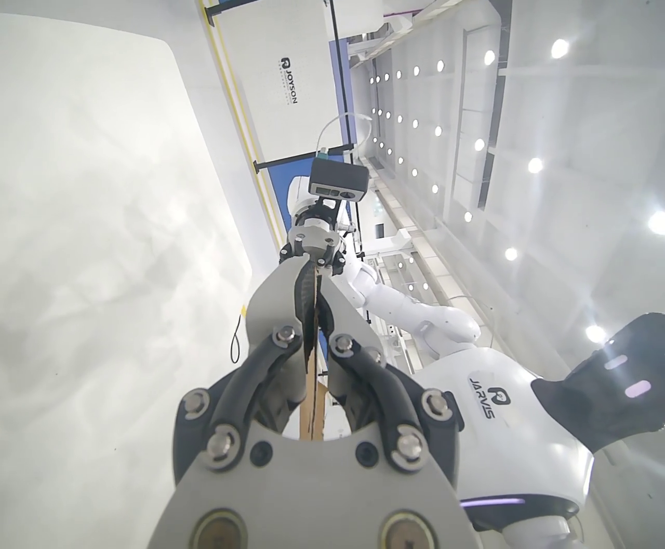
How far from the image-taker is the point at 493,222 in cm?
465.3

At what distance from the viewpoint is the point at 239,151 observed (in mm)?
2567

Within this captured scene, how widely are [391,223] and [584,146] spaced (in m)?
4.208

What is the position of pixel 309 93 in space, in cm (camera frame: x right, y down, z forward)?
(-8.7, -193.4, 252.5)

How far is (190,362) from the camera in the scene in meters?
0.436

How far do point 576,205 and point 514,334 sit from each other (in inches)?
94.81

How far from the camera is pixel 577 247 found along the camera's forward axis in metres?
3.399

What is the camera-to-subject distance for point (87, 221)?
0.274 m

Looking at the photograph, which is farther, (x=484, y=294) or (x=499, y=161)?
(x=484, y=294)

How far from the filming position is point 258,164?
9.521 ft

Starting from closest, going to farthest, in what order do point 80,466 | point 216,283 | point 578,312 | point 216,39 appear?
point 80,466
point 216,283
point 216,39
point 578,312

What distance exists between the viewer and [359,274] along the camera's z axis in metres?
0.649

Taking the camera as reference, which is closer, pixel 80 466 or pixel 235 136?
pixel 80 466

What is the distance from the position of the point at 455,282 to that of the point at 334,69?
4.898 metres

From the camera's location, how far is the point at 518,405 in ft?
1.253

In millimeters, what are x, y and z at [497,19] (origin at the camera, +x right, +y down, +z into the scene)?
(2931, -4213, 3559)

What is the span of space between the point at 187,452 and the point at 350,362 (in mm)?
52
